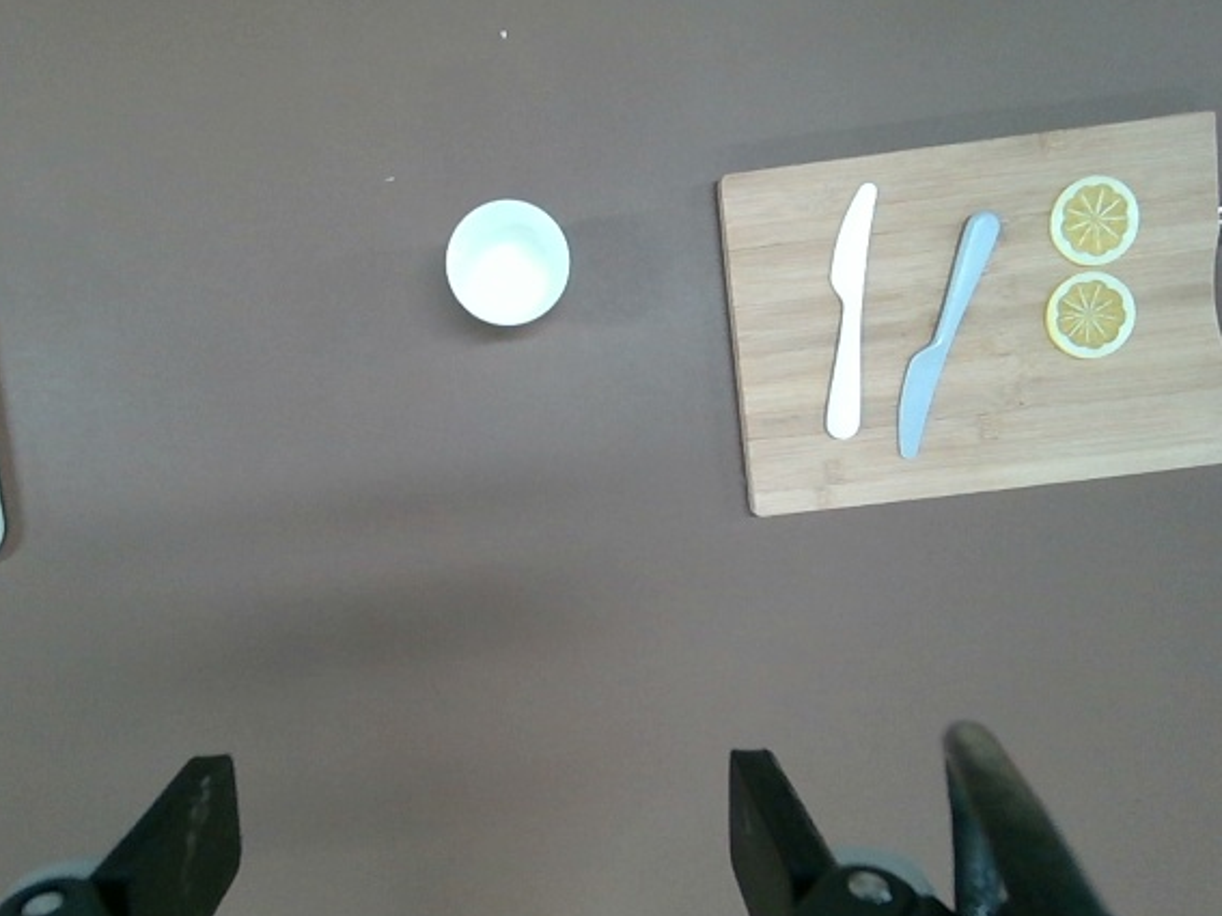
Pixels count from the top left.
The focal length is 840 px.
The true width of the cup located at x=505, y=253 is 7.8 centimeters.
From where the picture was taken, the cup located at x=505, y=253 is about 55.9 centimeters away.
